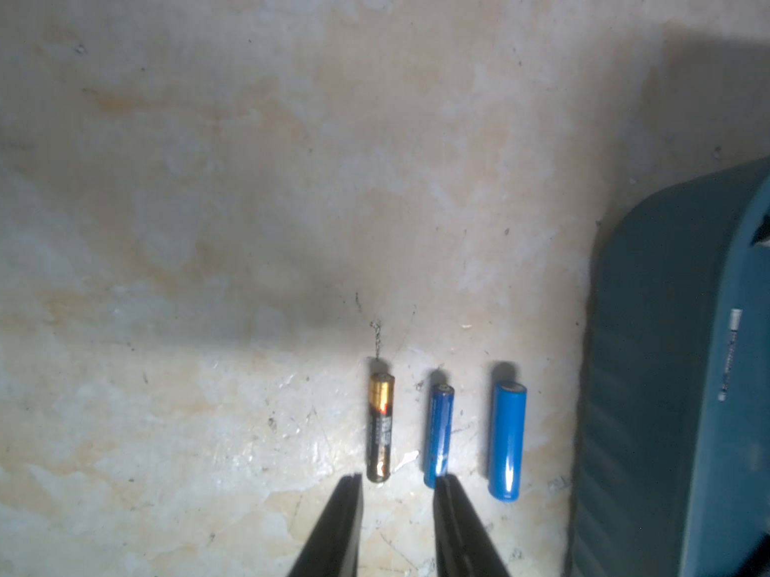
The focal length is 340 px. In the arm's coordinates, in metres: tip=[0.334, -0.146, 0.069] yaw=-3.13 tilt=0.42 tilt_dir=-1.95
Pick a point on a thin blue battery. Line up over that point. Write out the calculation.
Thin blue battery: at (443, 394)
Going straight down, the gripper lands at: (391, 419)
Offset right in the image: about 0.022 m
Offset up in the image: about 0.009 m
Image right, in the arm's axes = (cos(yaw), sin(yaw)) = (cos(-3.13), sin(-3.13)) = (-1.000, -0.012)
Image up, in the arm's axes = (-sin(yaw), cos(yaw)) = (0.012, -1.000)
Move = offset right * image right + offset up * image up = 0.022 * (-1.000, -0.012) + 0.009 * (0.012, -1.000) = (-0.022, -0.009) m
New position = tip + move = (0.334, -0.146) + (-0.022, -0.009) = (0.312, -0.155) m
Distance to move = sqrt((-0.022)^2 + (-0.009)^2) = 0.024 m
Lined up before moving (within 0.02 m)? 0.024 >= 0.02, so no
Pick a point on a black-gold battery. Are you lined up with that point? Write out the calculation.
Black-gold battery: at (380, 381)
Going straight down, the gripper lands at: (391, 419)
Offset right in the image: about -0.005 m
Offset up in the image: about 0.015 m
Image right, in the arm's axes = (cos(yaw), sin(yaw)) = (cos(-3.13), sin(-3.13)) = (-1.000, -0.012)
Image up, in the arm's axes = (-sin(yaw), cos(yaw)) = (0.012, -1.000)
Move = offset right * image right + offset up * image up = -0.005 * (-1.000, -0.012) + 0.015 * (0.012, -1.000) = (0.005, -0.015) m
New position = tip + move = (0.334, -0.146) + (0.005, -0.015) = (0.339, -0.161) m
Distance to move = sqrt(0.005^2 + (-0.015)^2) = 0.016 m
Lined up (within 0.02 m)? 0.016 < 0.02, so yes
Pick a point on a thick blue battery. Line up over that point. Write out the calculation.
Thick blue battery: at (510, 392)
Going straight down, the gripper lands at: (391, 419)
Offset right in the image: about 0.051 m
Offset up in the image: about 0.008 m
Image right, in the arm's axes = (cos(yaw), sin(yaw)) = (cos(-3.13), sin(-3.13)) = (-1.000, -0.012)
Image up, in the arm's axes = (-sin(yaw), cos(yaw)) = (0.012, -1.000)
Move = offset right * image right + offset up * image up = 0.051 * (-1.000, -0.012) + 0.008 * (0.012, -1.000) = (-0.051, -0.009) m
New position = tip + move = (0.334, -0.146) + (-0.051, -0.009) = (0.283, -0.155) m
Distance to move = sqrt((-0.051)^2 + (-0.009)^2) = 0.052 m
Lined up before moving (within 0.02 m)? 0.052 >= 0.02, so no
